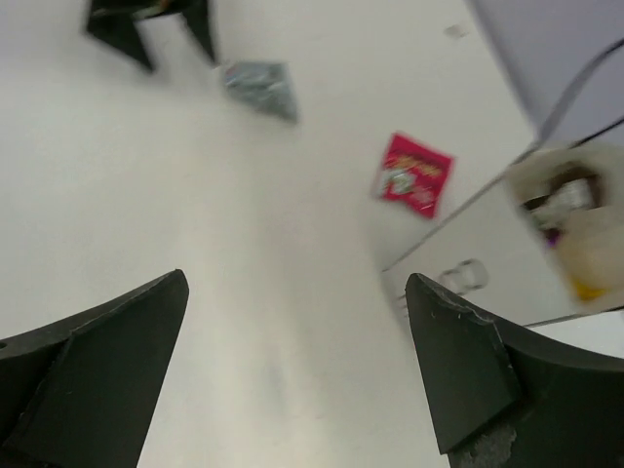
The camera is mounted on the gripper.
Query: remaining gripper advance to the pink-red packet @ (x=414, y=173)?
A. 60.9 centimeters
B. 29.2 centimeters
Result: B
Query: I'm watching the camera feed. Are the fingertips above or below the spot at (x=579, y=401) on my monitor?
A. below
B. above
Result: B
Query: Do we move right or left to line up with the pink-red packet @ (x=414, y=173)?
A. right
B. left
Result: A
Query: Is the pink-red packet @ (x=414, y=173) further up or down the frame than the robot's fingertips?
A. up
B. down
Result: A
